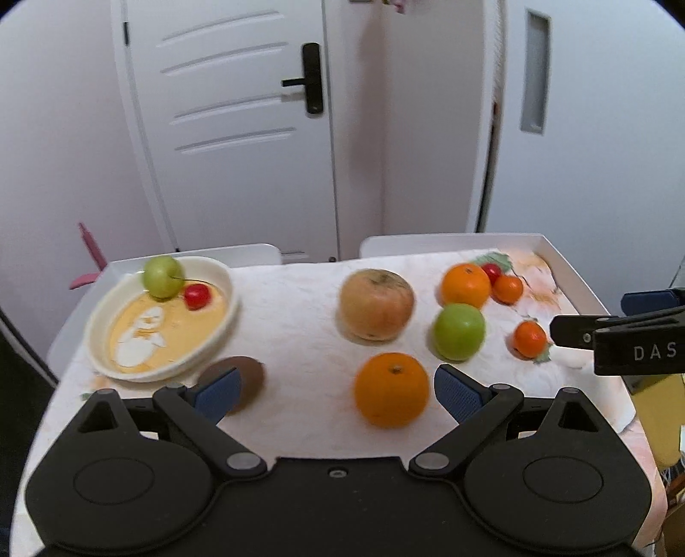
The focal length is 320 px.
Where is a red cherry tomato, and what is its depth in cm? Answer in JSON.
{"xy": [197, 297], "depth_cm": 35.2}
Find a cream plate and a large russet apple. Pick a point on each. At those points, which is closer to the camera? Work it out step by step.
Cream plate: pixel (107, 317), depth ≈ 33.5 cm
Large russet apple: pixel (377, 304), depth ≈ 28.3 cm
Depths: 28.3 < 33.5
Closer to the camera: large russet apple
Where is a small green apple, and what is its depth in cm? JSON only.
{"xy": [162, 277], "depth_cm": 35.4}
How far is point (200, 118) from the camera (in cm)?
101.9
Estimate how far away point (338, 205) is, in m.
1.306
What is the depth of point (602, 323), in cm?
12.2
